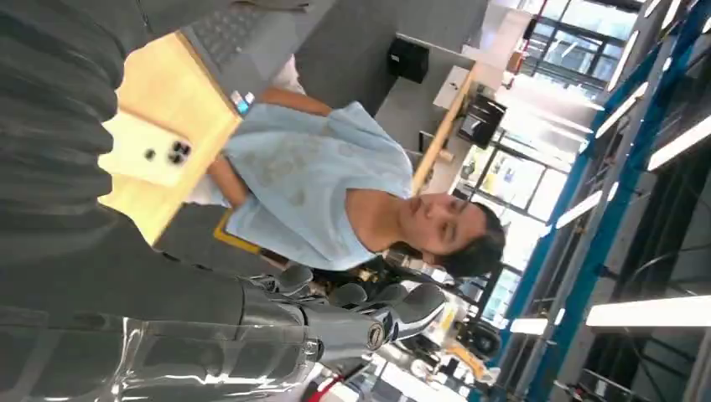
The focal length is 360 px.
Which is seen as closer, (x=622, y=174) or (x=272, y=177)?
(x=272, y=177)

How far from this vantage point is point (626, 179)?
3.215 meters

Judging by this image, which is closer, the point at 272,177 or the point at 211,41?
the point at 211,41

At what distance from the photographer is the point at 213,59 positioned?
0.542 metres

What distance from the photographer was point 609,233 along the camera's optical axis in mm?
3171

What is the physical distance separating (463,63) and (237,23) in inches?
91.35

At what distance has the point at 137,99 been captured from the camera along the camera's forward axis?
47.3 centimetres

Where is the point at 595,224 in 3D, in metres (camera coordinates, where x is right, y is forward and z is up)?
(2.120, 3.181, -0.181)

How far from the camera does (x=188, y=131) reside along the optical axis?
22.57 inches

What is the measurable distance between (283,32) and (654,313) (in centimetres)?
250.2

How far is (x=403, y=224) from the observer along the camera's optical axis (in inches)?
34.11

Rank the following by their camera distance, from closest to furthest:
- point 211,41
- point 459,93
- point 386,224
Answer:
point 211,41, point 386,224, point 459,93

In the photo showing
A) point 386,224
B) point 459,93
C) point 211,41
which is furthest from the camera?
point 459,93

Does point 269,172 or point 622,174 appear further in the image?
point 622,174

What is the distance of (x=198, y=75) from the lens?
544 mm

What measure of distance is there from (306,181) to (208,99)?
35.5 cm

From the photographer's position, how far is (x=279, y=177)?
901 mm

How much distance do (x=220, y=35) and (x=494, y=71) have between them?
2.397m

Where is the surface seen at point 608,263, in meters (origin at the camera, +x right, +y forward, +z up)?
(2.199, 3.131, -0.522)

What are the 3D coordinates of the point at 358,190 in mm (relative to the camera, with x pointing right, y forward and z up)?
(7, 903, 33)

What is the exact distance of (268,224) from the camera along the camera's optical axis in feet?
2.968

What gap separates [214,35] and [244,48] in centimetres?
6.8

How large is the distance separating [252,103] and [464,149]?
2.245 meters
